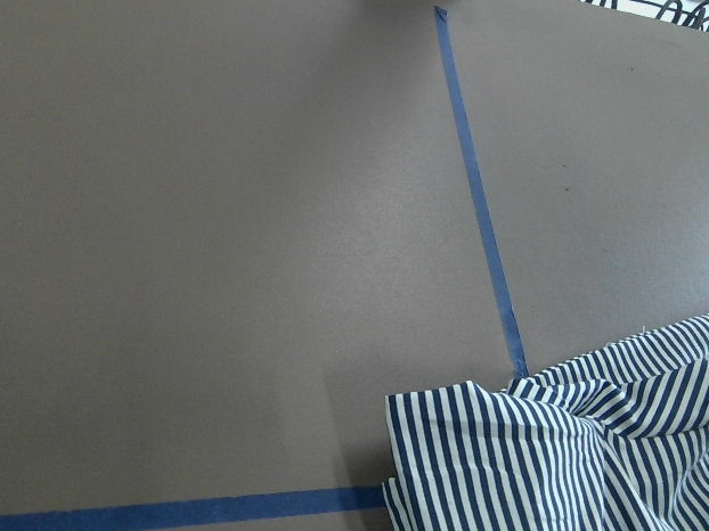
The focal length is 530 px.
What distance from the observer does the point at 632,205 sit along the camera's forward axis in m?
0.387

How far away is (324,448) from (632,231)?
0.883 feet

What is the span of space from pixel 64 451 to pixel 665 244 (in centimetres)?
39.0

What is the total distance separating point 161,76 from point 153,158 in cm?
6.0

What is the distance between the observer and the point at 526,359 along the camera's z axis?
0.303 metres

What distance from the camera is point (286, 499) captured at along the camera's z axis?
0.234m

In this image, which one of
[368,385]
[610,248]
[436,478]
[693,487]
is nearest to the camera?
[436,478]

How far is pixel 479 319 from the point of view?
305mm

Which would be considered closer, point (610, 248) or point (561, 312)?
point (561, 312)

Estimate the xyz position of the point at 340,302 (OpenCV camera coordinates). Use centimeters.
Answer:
(-0.8, 2.0, 28.4)

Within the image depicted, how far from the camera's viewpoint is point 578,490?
25.4 centimetres

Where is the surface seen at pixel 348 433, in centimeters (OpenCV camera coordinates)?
(-0.3, 8.1, 25.5)

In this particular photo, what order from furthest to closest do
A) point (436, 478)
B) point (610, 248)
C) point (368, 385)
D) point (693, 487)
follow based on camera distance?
point (610, 248)
point (693, 487)
point (368, 385)
point (436, 478)

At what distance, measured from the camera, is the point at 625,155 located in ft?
1.345

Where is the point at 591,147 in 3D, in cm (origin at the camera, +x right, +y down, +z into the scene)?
(17.9, -8.9, 40.2)

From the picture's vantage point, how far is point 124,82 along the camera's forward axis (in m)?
0.307

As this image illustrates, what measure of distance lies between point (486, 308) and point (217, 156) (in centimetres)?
17.8

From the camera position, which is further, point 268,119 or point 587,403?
point 268,119

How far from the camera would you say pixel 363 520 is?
24.0 centimetres

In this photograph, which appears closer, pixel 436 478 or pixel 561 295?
pixel 436 478

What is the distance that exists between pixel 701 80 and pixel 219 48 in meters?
0.439

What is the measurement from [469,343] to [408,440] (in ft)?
0.260

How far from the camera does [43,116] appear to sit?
283 millimetres
